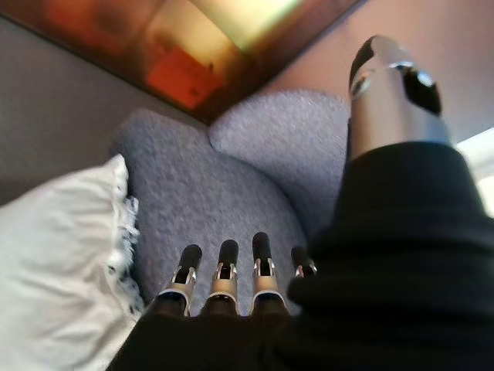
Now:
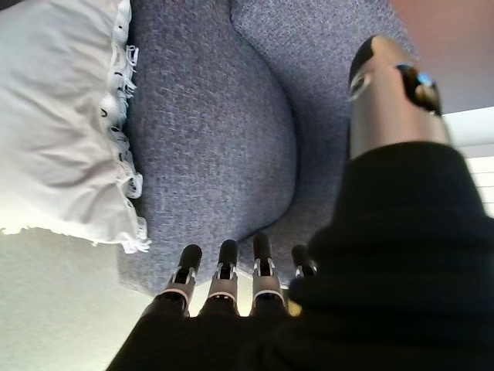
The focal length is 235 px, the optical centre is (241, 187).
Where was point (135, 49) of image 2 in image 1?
[134, 198]
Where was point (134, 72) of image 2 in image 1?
[136, 219]
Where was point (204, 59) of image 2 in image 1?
[196, 187]
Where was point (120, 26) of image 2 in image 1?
[118, 187]
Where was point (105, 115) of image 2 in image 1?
[112, 271]
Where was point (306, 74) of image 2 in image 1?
[287, 163]
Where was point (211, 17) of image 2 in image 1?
[194, 151]
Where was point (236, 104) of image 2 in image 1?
[234, 212]
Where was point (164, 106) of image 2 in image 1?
[167, 242]
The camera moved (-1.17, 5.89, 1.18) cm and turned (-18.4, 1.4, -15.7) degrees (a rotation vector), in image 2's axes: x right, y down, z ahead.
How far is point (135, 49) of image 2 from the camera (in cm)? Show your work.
In image 1: (134, 198)
Lens distortion: small
With the camera's turn undone = (134, 198) rotated by (18.4, -1.4, 15.7) degrees = (132, 88)
Disparity in y = 88 - 49 = 39 px
Pixels from centre = 88 - 187 = -99 px
Depth = (focal length × move down - pixels from centre × move ahead) / disparity = (235 × 5.89 - (-99) × 1.18) / 39 = (1384.15 - (-116.82)) / 39 = 1500.97 / 39 = 38.5 cm
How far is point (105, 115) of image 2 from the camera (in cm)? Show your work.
In image 1: (112, 271)
Lens distortion: small
With the camera's turn undone = (112, 271) rotated by (18.4, -1.4, 15.7) degrees = (102, 156)
Disparity in y = 156 - 115 = 41 px
Pixels from centre = 156 - 187 = -31 px
Depth = (focal length × move down - pixels from centre × move ahead) / disparity = (235 × 5.89 - (-31) × 1.18) / 41 = (1384.15 - (-36.58)) / 41 = 1420.73 / 41 = 34.7 cm
